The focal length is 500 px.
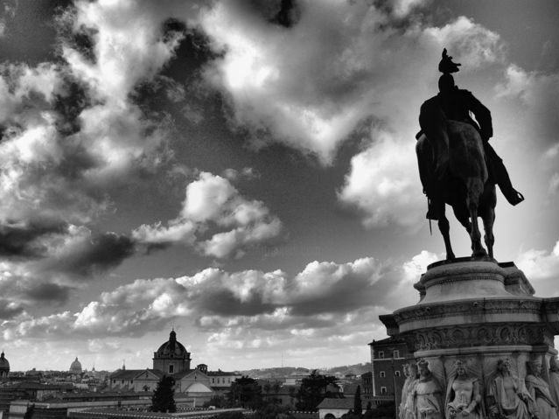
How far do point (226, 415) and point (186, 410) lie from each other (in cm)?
1422

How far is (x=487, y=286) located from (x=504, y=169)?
8.03 feet

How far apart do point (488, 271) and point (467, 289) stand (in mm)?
386

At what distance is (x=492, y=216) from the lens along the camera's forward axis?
7536 millimetres

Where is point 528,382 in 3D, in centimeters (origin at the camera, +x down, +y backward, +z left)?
(187, -547, -269)

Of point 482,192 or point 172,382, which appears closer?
point 482,192

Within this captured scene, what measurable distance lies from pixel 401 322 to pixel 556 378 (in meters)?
1.77

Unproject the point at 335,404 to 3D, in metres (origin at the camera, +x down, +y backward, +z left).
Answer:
(25.11, -64.96, -7.21)

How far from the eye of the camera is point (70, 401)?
75898 mm

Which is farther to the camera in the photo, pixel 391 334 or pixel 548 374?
pixel 391 334

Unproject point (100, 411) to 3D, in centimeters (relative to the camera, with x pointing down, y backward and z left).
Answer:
(2581, -6412, 2290)

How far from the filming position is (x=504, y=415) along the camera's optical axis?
5.18 meters

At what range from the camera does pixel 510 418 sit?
16.9ft

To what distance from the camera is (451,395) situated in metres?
5.44

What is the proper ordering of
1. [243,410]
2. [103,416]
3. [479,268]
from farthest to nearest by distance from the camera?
[243,410]
[103,416]
[479,268]

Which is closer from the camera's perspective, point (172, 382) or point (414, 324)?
point (414, 324)

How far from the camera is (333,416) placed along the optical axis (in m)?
63.2

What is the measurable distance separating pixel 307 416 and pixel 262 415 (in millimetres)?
7634

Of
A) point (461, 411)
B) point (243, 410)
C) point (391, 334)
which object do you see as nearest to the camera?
point (461, 411)

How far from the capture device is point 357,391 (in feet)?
210

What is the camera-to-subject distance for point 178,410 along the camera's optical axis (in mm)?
71903

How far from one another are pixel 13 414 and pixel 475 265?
8743cm

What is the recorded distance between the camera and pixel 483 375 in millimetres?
5506
